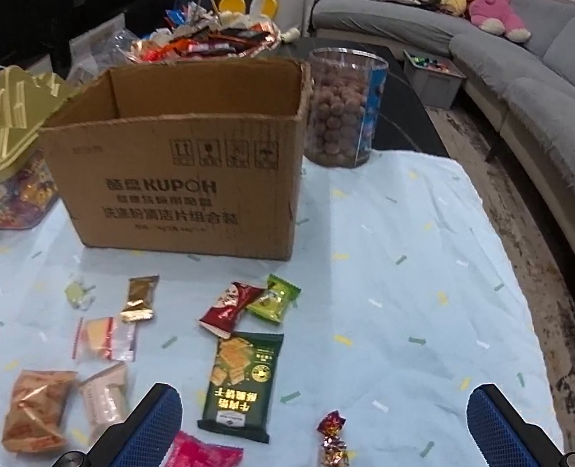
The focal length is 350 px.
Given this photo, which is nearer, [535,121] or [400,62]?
[535,121]

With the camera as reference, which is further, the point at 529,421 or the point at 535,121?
the point at 535,121

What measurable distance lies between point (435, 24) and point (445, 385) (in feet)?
6.366

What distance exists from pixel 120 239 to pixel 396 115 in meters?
0.503

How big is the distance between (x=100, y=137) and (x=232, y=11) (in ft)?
3.878

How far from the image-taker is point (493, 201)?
1088 mm

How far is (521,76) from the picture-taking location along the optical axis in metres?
1.020

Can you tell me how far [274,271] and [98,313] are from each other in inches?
6.86

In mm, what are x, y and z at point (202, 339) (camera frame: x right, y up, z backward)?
(-71, -86, -278)

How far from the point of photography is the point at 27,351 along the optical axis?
0.846ft

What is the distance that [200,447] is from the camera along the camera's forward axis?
19.9 centimetres

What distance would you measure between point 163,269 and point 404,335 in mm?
233

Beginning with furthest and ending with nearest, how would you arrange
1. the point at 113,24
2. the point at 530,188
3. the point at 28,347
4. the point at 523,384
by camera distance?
the point at 530,188
the point at 113,24
the point at 28,347
the point at 523,384

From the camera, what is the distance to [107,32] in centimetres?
54.8

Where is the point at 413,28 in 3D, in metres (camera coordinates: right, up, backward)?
(0.620, 1.113, -1.566)

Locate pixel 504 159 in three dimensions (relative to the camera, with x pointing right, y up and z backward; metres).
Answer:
(0.915, 0.348, -1.296)

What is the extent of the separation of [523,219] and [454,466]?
1.101 m

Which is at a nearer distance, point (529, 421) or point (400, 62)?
point (529, 421)

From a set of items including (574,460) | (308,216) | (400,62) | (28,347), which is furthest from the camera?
(400,62)

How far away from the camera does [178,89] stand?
1.194 ft

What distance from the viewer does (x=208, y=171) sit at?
0.268 meters

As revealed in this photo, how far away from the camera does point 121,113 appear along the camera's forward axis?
0.386 metres

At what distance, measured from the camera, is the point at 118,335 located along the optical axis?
27.2cm
